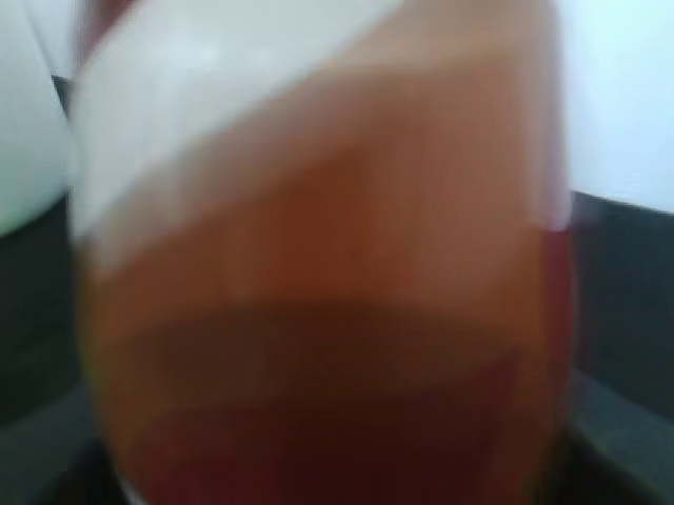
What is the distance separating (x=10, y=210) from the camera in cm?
20.6

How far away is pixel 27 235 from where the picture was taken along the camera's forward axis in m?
0.206

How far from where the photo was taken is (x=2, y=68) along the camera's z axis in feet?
0.625

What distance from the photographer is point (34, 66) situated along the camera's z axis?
0.205 m

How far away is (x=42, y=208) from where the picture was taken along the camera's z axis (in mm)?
218

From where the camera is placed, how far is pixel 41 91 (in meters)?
0.211
